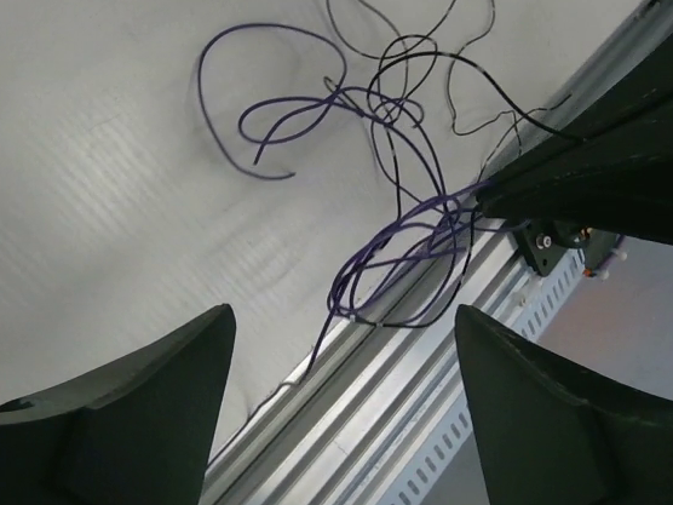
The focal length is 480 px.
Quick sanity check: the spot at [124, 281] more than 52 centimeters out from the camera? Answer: No.
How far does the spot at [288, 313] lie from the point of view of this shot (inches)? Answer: 11.5
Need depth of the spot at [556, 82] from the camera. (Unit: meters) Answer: 0.420
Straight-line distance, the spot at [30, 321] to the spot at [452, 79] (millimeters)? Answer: 307
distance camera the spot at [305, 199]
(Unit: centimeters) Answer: 29.3
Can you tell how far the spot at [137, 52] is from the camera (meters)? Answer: 0.236
